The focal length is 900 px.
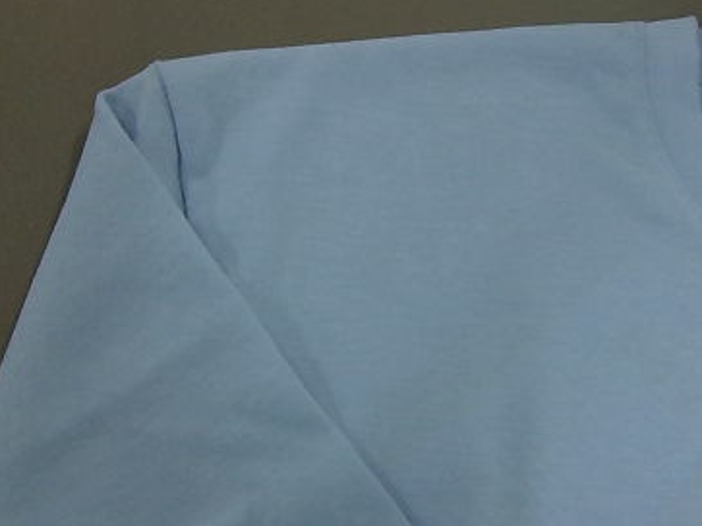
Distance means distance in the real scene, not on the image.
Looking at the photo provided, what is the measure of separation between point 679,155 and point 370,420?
5.44 inches

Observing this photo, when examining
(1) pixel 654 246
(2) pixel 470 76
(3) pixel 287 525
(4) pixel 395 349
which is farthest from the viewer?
(2) pixel 470 76

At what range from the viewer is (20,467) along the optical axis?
9.31 inches

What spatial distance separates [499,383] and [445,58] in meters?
0.12

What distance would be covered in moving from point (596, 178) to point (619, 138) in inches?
0.75

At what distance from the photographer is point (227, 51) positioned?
11.71 inches

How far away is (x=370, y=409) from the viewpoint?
24.6cm

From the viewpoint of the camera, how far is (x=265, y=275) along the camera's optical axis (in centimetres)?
26.3

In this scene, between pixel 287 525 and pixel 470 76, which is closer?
pixel 287 525

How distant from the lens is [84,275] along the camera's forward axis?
26.0cm

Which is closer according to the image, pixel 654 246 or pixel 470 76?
pixel 654 246

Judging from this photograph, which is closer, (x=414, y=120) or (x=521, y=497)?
(x=521, y=497)

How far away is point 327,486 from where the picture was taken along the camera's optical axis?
23.6 cm

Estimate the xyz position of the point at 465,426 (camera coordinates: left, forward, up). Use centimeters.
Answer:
(-3.1, 24.5, -4.5)

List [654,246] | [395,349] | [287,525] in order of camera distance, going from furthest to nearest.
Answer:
1. [654,246]
2. [395,349]
3. [287,525]

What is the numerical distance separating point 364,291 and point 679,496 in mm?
104

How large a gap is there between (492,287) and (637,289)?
45mm

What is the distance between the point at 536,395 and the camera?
25.0 centimetres

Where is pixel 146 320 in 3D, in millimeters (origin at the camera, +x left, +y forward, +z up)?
(56, 255, -16)

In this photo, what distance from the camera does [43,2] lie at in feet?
0.99

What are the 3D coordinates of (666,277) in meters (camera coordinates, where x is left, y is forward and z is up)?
(-0.097, 0.270, -0.005)

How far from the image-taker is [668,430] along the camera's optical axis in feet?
0.81
